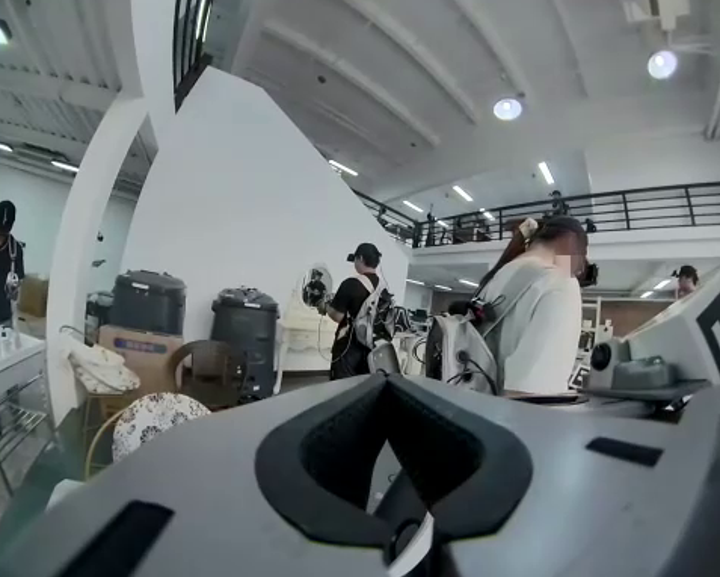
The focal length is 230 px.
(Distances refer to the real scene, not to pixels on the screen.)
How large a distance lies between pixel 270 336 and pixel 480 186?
771.0cm

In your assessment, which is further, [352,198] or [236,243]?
[352,198]

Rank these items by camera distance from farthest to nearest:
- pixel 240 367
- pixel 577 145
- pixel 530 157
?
1. pixel 530 157
2. pixel 577 145
3. pixel 240 367

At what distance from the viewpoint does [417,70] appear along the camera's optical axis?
12.097 ft

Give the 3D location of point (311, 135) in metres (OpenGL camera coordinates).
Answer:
(-1.638, 4.884, -6.348)

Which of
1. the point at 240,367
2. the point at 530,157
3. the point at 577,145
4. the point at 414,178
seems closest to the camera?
the point at 240,367

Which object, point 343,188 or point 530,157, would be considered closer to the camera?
point 343,188

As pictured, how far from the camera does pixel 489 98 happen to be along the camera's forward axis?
153.50 inches

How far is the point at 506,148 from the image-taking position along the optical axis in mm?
4553

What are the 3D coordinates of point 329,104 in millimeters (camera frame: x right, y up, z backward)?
(-910, 4922, -5040)

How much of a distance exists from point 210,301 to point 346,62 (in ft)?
18.42

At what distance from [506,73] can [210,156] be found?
5.65 meters

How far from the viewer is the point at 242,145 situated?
2247mm

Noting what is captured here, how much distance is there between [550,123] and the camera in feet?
11.53

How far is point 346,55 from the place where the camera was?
357.9 centimetres

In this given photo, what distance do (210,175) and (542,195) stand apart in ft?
29.40

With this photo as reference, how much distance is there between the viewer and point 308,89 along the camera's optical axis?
4.53m

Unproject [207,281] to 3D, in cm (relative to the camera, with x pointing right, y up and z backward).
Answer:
(-162.4, 4.7, -221.6)

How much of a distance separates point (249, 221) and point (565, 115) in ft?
22.43

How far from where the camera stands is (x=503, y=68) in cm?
291.0

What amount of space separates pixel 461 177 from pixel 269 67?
231.92 inches

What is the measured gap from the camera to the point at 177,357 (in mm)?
1346

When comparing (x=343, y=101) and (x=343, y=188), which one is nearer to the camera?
(x=343, y=188)
